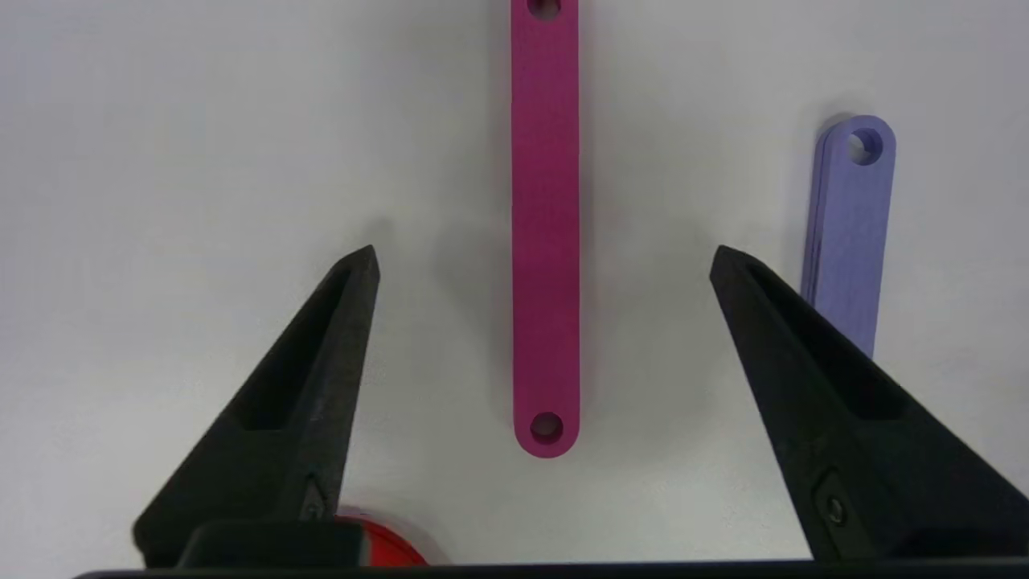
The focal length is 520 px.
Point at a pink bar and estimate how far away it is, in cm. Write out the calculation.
Position in the image: (544, 39)
Edges: (512, 228), (579, 228)
Size in the image = 579 - 512 = 67 px
Actual size ≈ 1.8 cm
Depth = focal length × actual size / size in the image = 520 × 1.8 / 67 = 14.0 cm
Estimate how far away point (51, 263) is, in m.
0.151
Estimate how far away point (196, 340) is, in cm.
15.1
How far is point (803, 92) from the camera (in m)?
0.148
